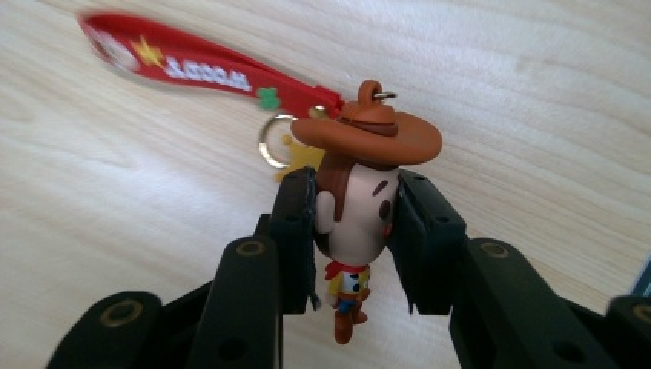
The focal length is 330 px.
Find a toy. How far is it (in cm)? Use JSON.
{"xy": [376, 139], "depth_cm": 8.7}
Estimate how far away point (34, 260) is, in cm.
15.2
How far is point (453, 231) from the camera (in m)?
0.076
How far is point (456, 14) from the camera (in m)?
0.137
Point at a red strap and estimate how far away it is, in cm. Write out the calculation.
Position in the image: (157, 51)
Endpoints: (202, 86), (216, 45)
Span in pixels = √((216 - 202)² + (86 - 45)²) = 43 px
Physical span ≈ 1.7 cm
Distance = focal length × physical span / span in pixels = 330 × 1.7 / 43 = 13.0 cm
